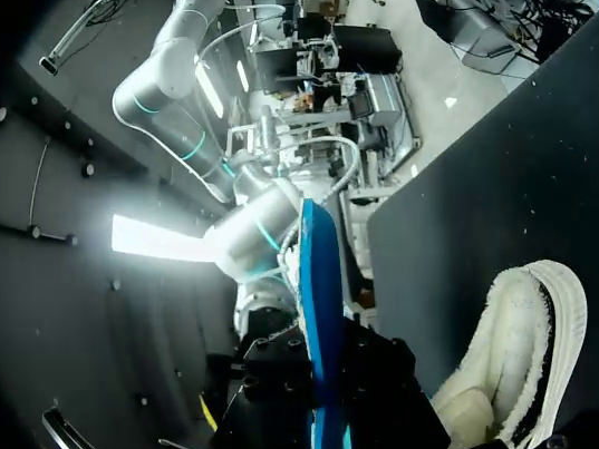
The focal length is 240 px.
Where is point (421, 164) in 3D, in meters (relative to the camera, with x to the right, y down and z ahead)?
(0.919, -0.481, 1.600)

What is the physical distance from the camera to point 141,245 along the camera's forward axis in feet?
6.094

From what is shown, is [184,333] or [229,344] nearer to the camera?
[184,333]

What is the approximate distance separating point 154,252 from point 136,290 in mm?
883

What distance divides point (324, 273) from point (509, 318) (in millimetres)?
164

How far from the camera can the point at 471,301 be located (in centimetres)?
19.6

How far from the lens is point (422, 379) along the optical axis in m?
0.313

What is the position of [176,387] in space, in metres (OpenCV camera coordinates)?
(-1.841, 2.214, 2.397)

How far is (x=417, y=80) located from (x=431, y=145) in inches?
21.37

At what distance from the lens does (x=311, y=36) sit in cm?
338.1

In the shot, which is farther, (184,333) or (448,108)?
(184,333)

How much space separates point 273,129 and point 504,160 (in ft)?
6.234

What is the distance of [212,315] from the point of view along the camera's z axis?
16.043ft

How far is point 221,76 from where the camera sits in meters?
5.182

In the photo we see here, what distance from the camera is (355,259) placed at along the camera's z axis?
4.021 ft

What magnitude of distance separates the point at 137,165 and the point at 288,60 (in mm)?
2288

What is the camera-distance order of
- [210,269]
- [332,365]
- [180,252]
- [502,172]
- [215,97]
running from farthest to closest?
[210,269]
[215,97]
[180,252]
[502,172]
[332,365]

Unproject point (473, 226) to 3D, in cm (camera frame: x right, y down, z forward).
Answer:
(17.5, 0.0, 19.2)

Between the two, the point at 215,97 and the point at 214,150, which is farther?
the point at 215,97

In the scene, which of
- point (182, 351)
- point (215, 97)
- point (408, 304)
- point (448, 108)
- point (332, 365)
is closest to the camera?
point (332, 365)

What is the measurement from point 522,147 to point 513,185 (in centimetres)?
3.4

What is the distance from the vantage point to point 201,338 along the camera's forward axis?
13.510 feet

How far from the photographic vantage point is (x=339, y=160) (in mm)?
3552
